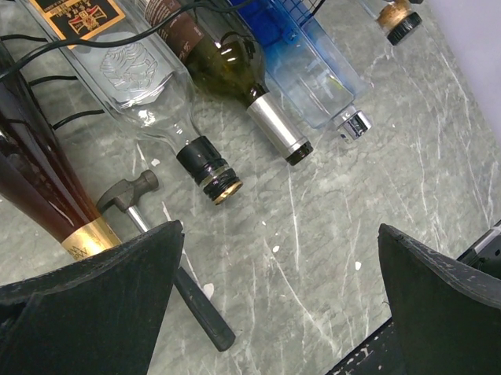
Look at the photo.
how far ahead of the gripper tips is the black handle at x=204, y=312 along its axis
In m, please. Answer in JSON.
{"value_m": 0.019}

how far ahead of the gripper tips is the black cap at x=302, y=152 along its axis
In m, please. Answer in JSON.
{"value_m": 0.146}

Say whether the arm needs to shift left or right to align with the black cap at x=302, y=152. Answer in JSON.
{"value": "right"}

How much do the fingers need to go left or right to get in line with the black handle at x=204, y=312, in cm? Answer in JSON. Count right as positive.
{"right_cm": -6.9}

